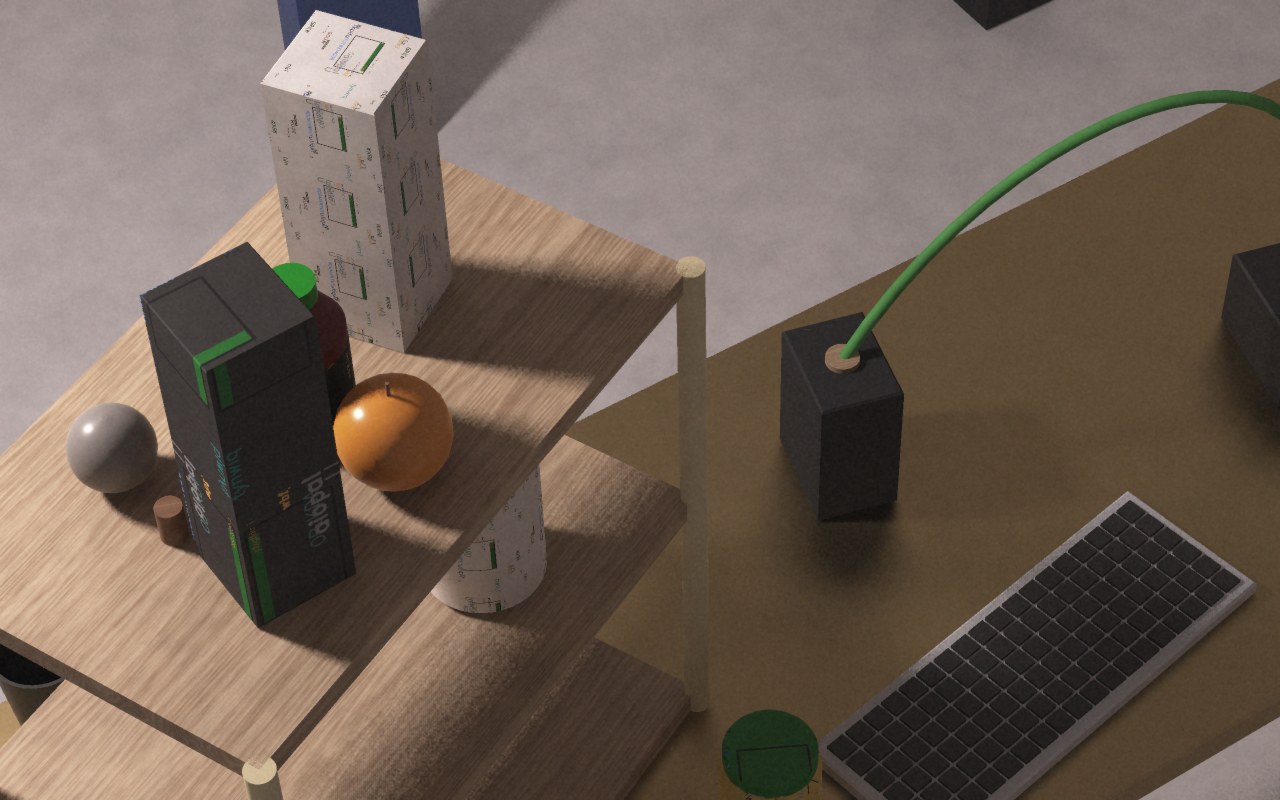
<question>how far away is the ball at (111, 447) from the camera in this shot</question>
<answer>1.65 m</answer>
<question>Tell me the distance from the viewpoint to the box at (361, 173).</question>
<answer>1.65 m</answer>
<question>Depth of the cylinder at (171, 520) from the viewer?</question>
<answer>1.65 m</answer>
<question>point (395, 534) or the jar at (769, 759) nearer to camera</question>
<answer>point (395, 534)</answer>
